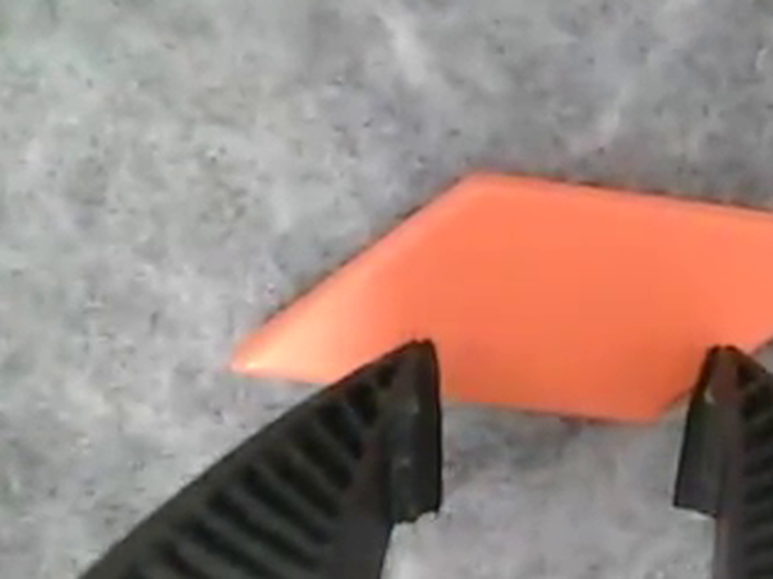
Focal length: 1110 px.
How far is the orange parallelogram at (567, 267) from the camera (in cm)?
13.1
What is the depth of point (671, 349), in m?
0.127
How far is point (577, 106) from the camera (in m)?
0.128
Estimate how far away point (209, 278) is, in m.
0.132
